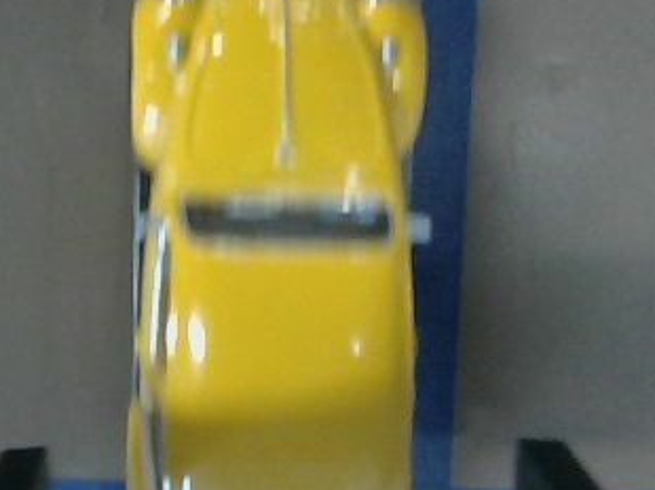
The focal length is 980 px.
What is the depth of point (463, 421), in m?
0.182
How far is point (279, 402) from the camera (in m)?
0.141
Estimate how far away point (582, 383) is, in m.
0.183
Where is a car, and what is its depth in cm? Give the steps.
Position in the image: (277, 36)
Edges: (135, 283), (410, 286)
Size in the image = sqrt((410 - 135)^2 + (286 - 283)^2) = 275 px
Physical size: about 4.1 cm
Distance from the camera = focal length * physical size / size in the image = 980 * 4.1 / 275 = 14.6 cm
